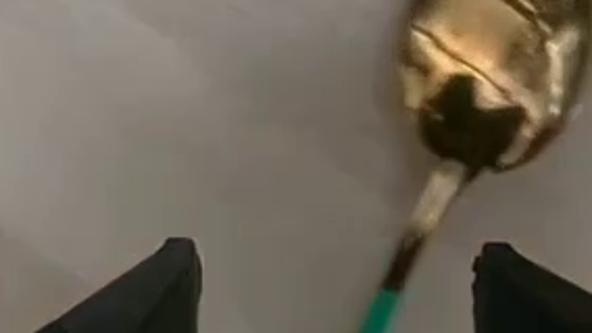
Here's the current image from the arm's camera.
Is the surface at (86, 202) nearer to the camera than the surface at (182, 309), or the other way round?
The surface at (182, 309)
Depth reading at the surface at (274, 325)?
Roughly 13.2 cm
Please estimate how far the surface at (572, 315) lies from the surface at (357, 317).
Roughly 5.8 cm
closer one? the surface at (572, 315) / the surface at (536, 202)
The surface at (572, 315)
